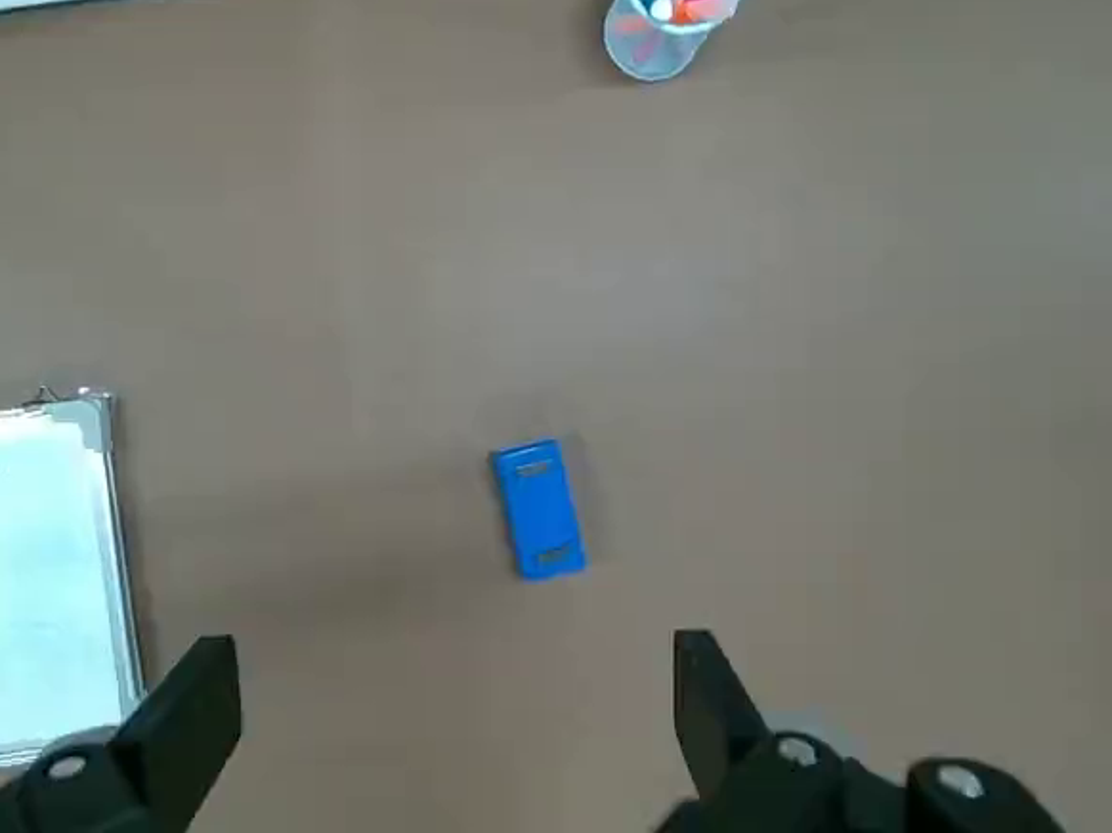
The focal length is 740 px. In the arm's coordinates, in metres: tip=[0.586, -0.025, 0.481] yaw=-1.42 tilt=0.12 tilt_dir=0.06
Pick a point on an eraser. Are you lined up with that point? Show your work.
Eraser: pixel (537, 511)
Going straight down, the gripper lands at: (489, 446)
Gap right in the picture ≈ 0.040 m
Gap up in the picture ≈ -0.051 m
Picture right, in the arm's axes = (cos(yaw), sin(yaw)) = (cos(-1.42), sin(-1.42)) = (0.150, -0.989)
Picture up, in the arm's axes = (-sin(yaw), cos(yaw)) = (0.989, 0.150)
Move = gap right × picture right + gap up × picture up = 0.040 × (0.150, -0.989) + (-0.051) × (0.989, 0.150) = (-0.044, -0.047) m
Target = tip + move = (0.586, -0.025) + (-0.044, -0.047) = (0.542, -0.072) m
Length of the move = √((-0.044)² + (-0.047)²) = 0.064 m
Lined up (within 0.02 m)? 0.064 ≥ 0.02, so no
